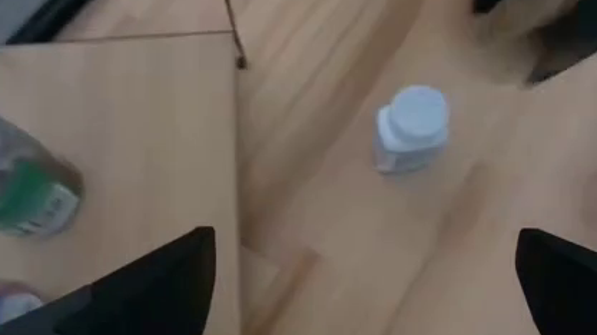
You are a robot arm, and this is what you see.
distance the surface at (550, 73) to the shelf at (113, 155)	30cm
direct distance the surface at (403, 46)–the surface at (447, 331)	25cm
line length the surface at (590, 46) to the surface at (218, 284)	26cm
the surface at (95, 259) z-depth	33cm
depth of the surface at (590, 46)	20cm
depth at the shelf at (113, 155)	35cm
